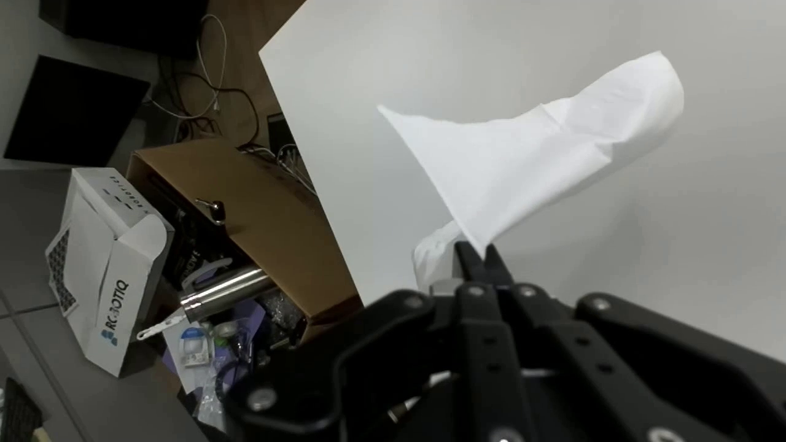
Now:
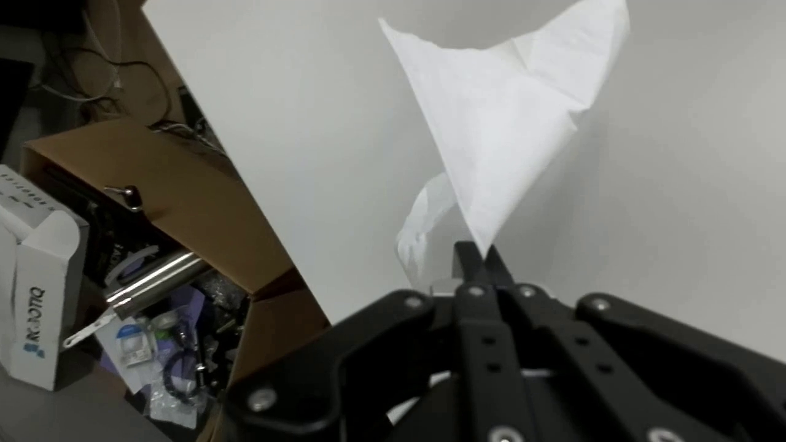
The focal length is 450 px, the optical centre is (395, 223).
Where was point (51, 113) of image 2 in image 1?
[155, 127]
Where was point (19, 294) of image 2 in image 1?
[107, 285]
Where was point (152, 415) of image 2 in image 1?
[200, 417]
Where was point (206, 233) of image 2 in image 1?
[275, 253]
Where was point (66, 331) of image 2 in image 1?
[138, 324]
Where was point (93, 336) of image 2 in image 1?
[161, 333]
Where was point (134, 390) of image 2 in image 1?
[187, 390]
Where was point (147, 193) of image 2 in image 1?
[230, 209]
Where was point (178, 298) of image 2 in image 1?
[241, 310]
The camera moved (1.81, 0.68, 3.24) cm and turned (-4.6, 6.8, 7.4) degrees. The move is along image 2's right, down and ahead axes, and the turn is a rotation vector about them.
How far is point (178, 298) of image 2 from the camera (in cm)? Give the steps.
Same point in image 1: (241, 310)
Lens distortion: small
With the camera's turn undone = (241, 310) rotated by (4.6, -6.8, -7.4) degrees = (192, 299)
Disparity in x = 192 - 178 = 14 px
Pixels from centre = 192 - 395 = -203 px
Depth = (focal length * move right - pixels from centre * move ahead) / disparity = (450 * 1.81 - (-203) * 3.24) / 14 = (814.5 - (-657.72)) / 14 = 1472.22 / 14 = 105.2 cm
